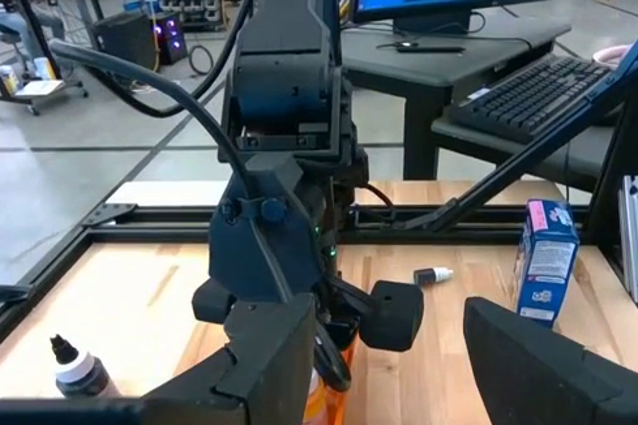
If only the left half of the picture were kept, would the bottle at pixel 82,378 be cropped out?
no
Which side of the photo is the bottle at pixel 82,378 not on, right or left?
right
